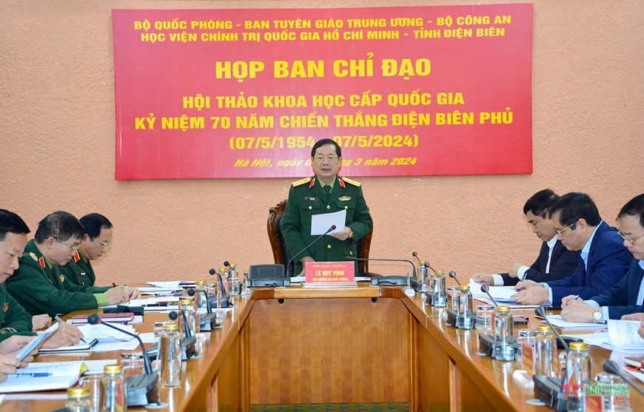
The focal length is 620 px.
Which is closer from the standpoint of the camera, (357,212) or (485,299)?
(485,299)

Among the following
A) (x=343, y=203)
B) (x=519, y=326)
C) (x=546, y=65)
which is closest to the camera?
(x=519, y=326)

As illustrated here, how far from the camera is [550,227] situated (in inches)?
134

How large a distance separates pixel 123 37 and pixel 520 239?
321 cm

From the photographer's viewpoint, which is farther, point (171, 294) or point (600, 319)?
point (171, 294)

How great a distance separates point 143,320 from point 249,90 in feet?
7.99

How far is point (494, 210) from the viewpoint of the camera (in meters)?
4.55

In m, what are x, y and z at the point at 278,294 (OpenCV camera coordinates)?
(-0.22, 0.44, 3.09)

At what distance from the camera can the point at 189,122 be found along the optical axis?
442cm

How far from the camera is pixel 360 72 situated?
4441 mm

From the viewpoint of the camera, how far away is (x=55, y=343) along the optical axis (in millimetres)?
1852

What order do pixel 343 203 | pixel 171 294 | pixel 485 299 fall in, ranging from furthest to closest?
1. pixel 343 203
2. pixel 171 294
3. pixel 485 299

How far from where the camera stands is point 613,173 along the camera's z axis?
14.9ft

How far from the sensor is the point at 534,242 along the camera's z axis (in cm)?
457

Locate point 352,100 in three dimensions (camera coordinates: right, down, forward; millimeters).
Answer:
(220, -752, 4445)

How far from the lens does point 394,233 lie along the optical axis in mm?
4539

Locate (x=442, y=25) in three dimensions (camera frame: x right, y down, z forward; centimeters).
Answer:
(86, -129, 444)

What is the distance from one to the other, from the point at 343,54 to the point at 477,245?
170 centimetres

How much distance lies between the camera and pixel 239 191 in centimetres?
451

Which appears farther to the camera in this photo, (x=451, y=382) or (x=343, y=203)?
(x=343, y=203)

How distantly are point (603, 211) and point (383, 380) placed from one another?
2.38 m

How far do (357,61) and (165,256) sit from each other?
6.49 ft

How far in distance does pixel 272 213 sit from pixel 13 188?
2.01 metres
